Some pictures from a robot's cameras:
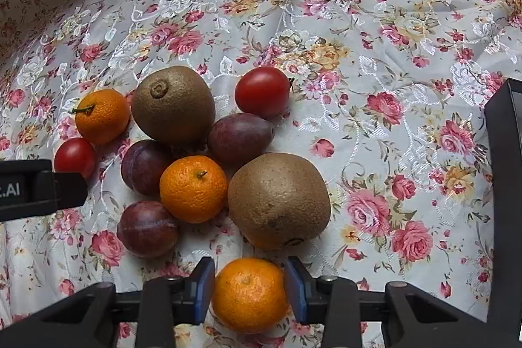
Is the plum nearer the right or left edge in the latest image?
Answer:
left
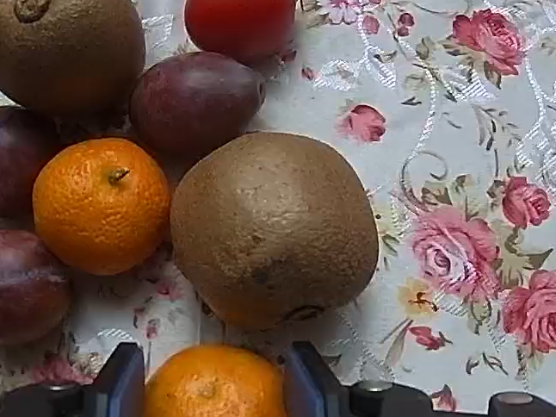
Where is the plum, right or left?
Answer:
left
